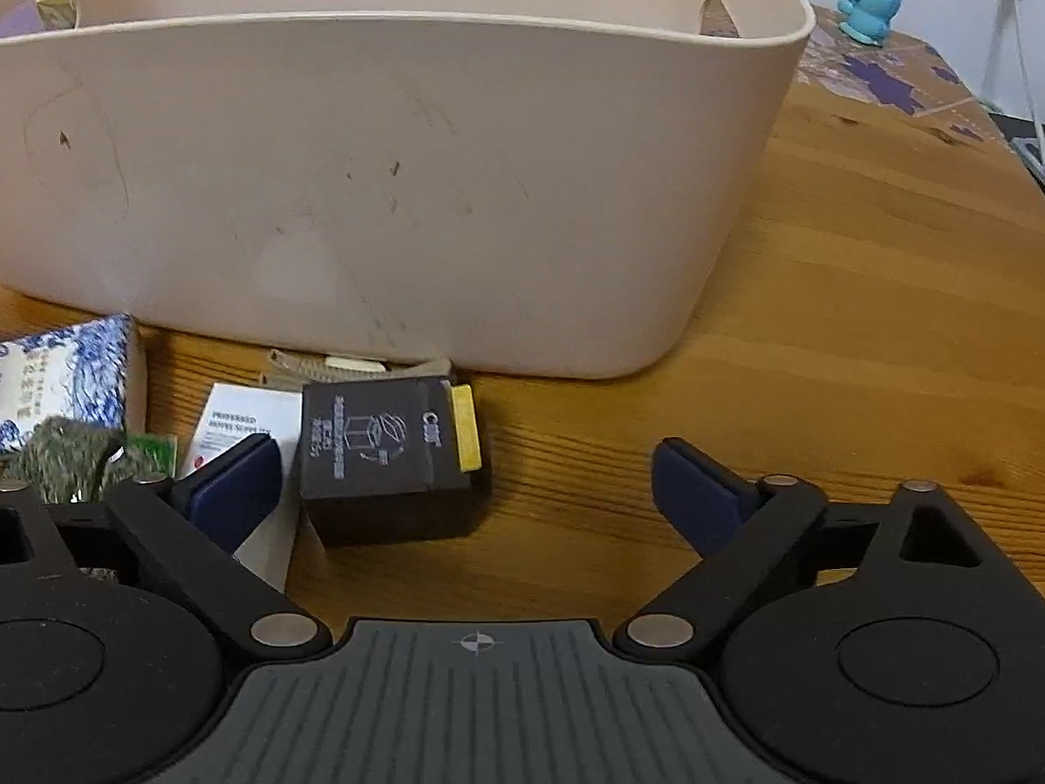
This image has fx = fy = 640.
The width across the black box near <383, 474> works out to 4.4 centimetres.
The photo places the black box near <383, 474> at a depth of 14.0 centimetres.
